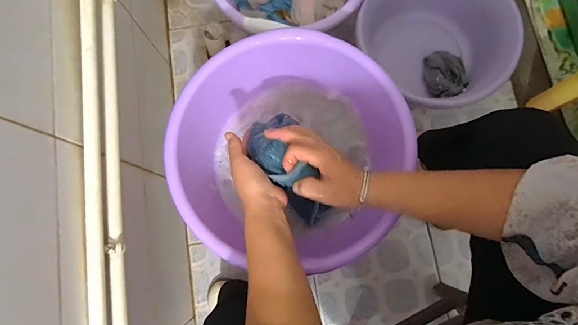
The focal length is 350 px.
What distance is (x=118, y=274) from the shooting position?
47.2 centimetres

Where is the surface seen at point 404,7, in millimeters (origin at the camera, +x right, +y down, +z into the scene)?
(319, -429, 956)

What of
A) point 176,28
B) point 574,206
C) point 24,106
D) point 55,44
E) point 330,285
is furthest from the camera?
point 176,28

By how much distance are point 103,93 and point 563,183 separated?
567 mm

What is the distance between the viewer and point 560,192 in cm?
31.2

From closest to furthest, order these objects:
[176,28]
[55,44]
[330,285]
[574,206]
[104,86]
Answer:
1. [574,206]
2. [55,44]
3. [104,86]
4. [330,285]
5. [176,28]

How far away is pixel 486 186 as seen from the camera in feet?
1.19

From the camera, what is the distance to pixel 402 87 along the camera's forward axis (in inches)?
42.24

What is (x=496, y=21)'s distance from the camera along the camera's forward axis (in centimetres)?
80.6

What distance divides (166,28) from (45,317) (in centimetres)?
79.6

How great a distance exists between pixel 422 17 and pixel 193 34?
62.6cm

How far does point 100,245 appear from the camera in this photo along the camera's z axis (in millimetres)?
458

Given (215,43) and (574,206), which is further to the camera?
(215,43)

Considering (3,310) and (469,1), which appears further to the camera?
(469,1)

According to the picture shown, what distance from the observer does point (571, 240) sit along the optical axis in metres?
0.30

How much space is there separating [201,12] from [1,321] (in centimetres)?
85.6

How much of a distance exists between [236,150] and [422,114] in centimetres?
61.4

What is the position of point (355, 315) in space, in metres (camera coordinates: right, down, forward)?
(0.158, 0.362, 0.820)

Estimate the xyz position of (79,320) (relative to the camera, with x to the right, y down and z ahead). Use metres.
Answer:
(-0.255, 0.192, 0.421)

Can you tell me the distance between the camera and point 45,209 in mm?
389

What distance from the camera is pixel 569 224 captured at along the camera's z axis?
1.024ft

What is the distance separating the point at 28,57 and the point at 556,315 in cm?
59.1

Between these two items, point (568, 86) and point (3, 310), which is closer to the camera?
point (3, 310)
